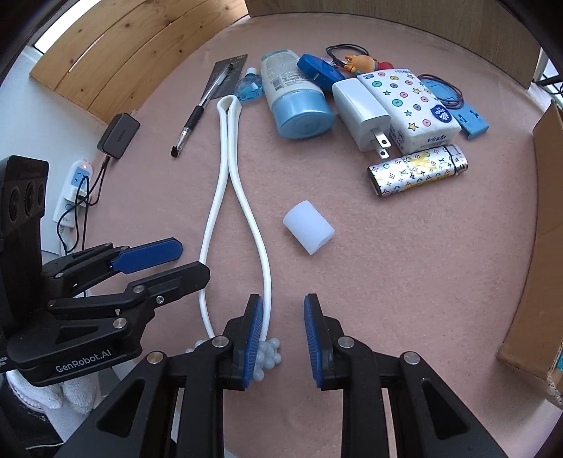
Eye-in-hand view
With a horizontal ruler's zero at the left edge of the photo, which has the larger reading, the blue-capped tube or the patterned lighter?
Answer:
The patterned lighter.
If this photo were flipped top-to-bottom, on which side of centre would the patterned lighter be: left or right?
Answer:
Right.
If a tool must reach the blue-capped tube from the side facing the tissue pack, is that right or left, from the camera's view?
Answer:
Right.
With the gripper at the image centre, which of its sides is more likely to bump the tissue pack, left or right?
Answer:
Right.
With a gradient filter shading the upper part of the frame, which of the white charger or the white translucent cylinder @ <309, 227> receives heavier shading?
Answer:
The white charger.
